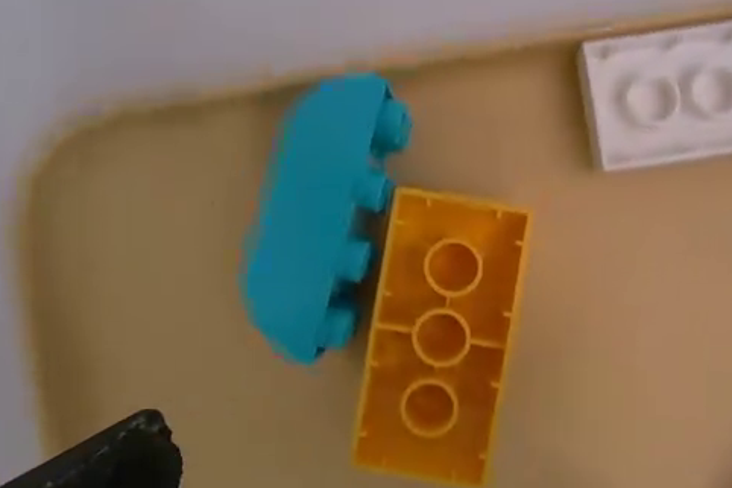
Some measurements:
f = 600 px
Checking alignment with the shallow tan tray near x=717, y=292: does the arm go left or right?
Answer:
right
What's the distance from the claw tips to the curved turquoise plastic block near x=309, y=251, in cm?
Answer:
6 centimetres
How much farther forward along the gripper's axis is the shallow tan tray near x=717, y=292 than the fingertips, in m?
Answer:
0.07 metres
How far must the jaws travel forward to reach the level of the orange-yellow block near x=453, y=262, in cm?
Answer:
5 centimetres
